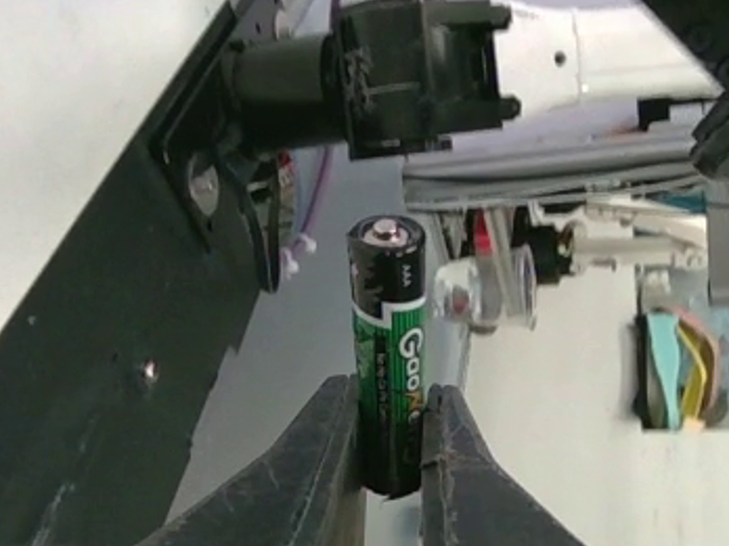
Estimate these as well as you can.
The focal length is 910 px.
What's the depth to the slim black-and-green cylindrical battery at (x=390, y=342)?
12 centimeters
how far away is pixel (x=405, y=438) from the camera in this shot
13 centimeters
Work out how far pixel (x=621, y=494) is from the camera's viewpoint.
266 centimeters
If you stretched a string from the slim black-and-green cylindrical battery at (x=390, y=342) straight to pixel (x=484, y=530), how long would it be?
4 centimeters
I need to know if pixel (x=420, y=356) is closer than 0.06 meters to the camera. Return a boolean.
false
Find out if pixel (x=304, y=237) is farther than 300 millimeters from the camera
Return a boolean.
true
